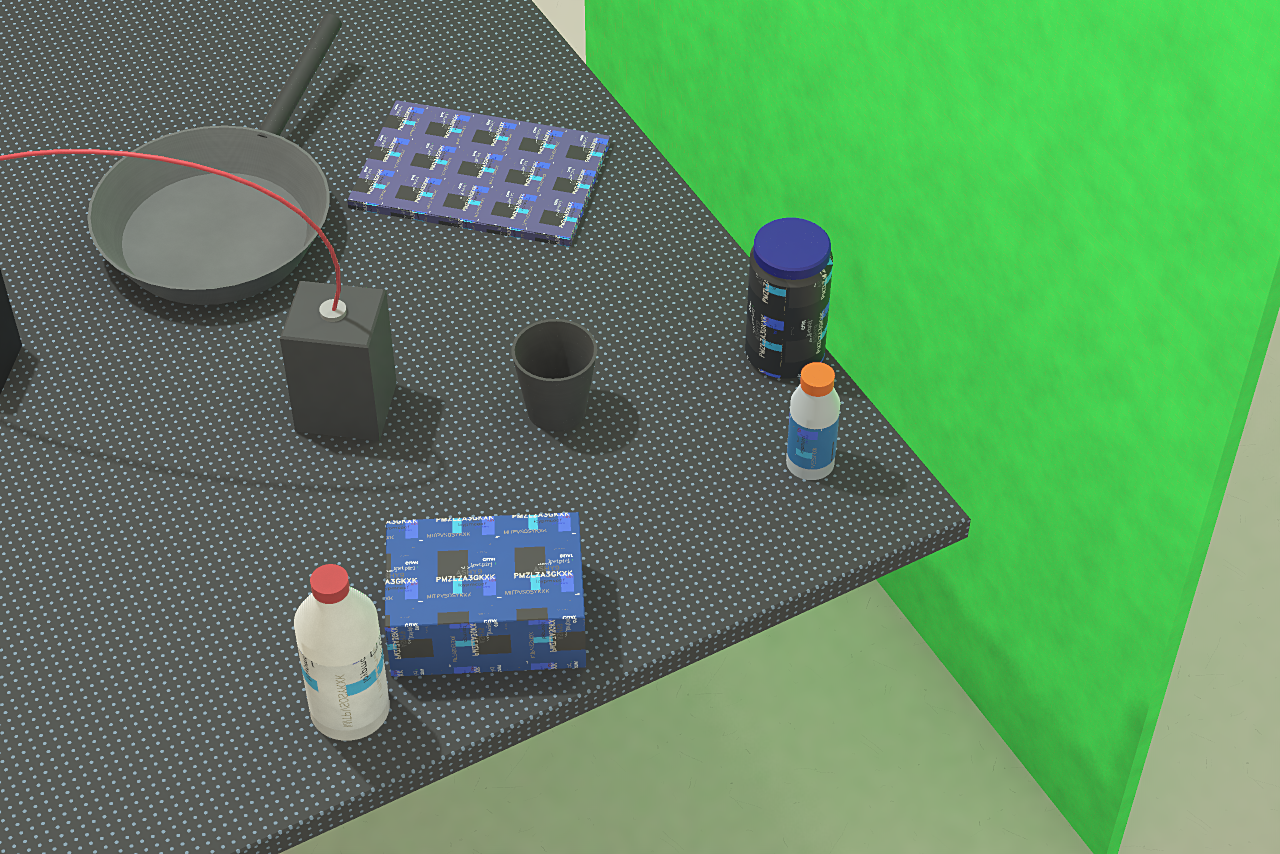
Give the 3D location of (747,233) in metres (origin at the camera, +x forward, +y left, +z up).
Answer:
(3.056, -0.142, 0.256)

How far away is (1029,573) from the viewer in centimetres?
269.6

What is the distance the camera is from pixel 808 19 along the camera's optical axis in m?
2.673

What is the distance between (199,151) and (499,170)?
311 millimetres

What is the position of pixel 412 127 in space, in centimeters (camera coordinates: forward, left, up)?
(243.6, 24.0, 31.6)

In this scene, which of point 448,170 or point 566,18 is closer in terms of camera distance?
point 448,170

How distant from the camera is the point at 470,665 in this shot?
6.475 feet

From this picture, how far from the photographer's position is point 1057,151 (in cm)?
230.2

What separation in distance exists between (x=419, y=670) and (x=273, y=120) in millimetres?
695

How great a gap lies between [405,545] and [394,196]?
51.2 cm

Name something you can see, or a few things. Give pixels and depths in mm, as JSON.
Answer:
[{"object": "cup", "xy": [555, 372], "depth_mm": 2186}, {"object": "bottle", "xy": [813, 423], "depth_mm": 2069}]

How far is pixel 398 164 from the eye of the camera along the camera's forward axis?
2.397 metres

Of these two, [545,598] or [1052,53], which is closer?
[545,598]

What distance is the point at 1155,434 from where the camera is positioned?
233.5cm

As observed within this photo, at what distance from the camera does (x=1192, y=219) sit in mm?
2138

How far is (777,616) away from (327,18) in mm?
860

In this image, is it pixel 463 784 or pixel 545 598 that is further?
pixel 463 784

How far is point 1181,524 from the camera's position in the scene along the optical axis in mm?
2355
